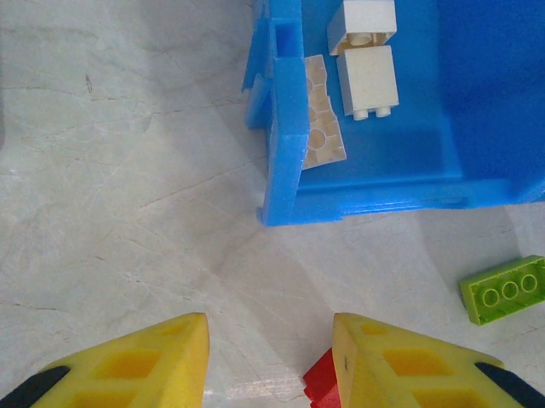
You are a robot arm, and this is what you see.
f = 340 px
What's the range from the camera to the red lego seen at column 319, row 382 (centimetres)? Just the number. 21.0
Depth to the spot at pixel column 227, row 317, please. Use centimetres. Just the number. 21.9
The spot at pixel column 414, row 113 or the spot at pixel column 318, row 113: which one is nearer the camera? spot at pixel column 318, row 113
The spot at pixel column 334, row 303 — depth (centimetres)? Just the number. 23.0
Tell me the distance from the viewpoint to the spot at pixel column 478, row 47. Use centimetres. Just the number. 20.0
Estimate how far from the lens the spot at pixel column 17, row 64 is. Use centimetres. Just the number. 19.8
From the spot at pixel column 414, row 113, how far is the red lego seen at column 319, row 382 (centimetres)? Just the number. 19.1
